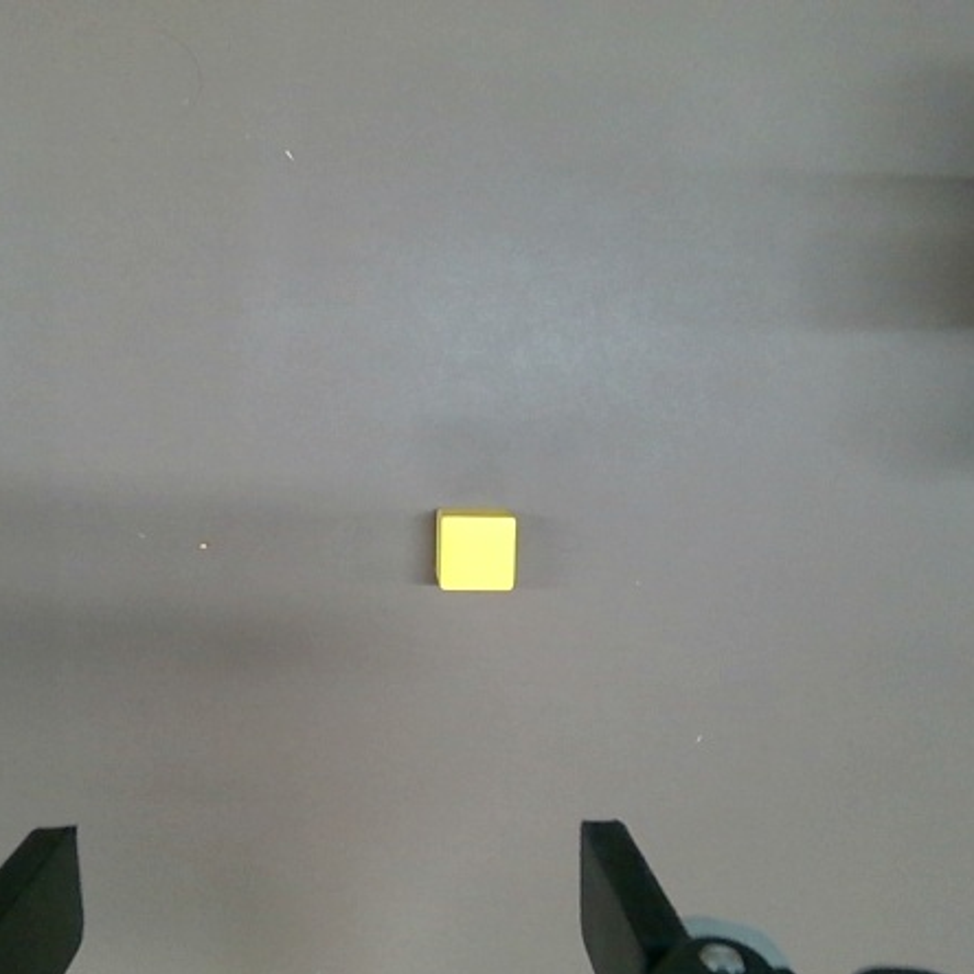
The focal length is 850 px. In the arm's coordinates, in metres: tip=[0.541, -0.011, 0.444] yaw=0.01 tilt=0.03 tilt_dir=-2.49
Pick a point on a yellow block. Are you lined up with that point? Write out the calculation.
Yellow block: at (477, 538)
Spot straight below the gripper: (382, 528)
Gap right in the picture ≈ 0.063 m
Gap up in the picture ≈ -0.001 m
Picture right, in the arm's axes = (cos(yaw), sin(yaw)) = (cos(0.01), sin(0.01)) = (1.000, 0.010)
Picture up, in the arm's axes = (-sin(yaw), cos(yaw)) = (-0.010, 1.000)
Move = gap right * picture right + gap up * picture up = 0.063 * (1.000, 0.010) + (-0.001) * (-0.010, 1.000) = (0.063, 0.000) m
New position = tip + move = (0.541, -0.011) + (0.063, 0.000) = (0.604, -0.011) m
Distance to move = sqrt(0.063^2 + 0.000^2) = 0.063 m
Lined up (within 0.02 m)? 0.063 >= 0.02, so no
